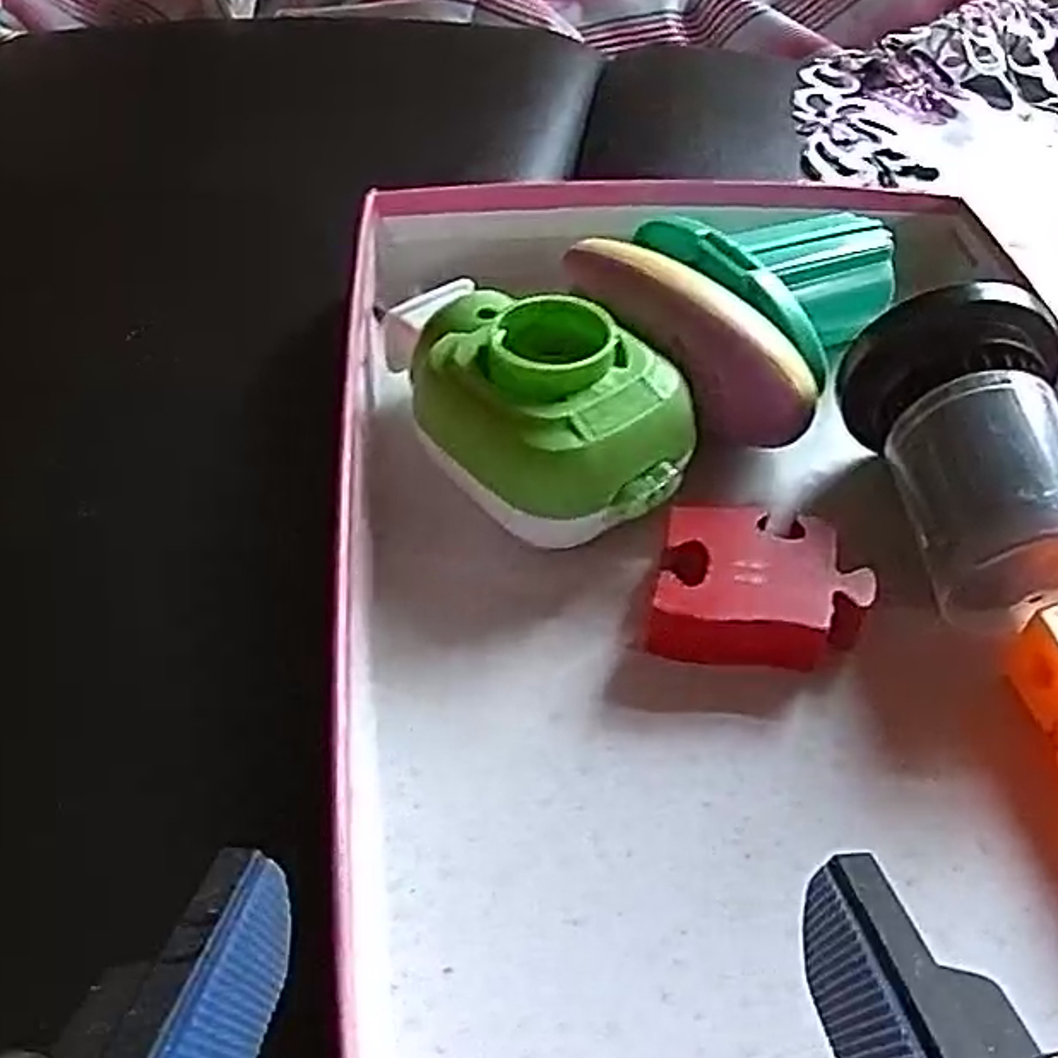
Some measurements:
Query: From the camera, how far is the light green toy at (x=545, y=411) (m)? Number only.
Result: 0.213
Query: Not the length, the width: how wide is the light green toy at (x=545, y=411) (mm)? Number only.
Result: 47
